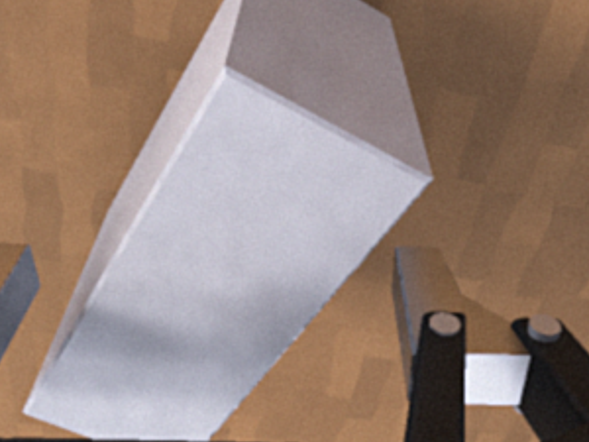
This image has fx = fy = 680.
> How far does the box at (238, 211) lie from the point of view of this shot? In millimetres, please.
Depth: 104 millimetres.
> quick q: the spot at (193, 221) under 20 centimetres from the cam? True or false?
True
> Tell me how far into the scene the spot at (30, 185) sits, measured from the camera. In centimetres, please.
Close to 18.8 centimetres.
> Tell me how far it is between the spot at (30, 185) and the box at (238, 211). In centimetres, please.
My estimate is 10.6 centimetres.
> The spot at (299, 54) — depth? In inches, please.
4.3 inches or so.
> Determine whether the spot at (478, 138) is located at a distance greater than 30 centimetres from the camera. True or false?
False
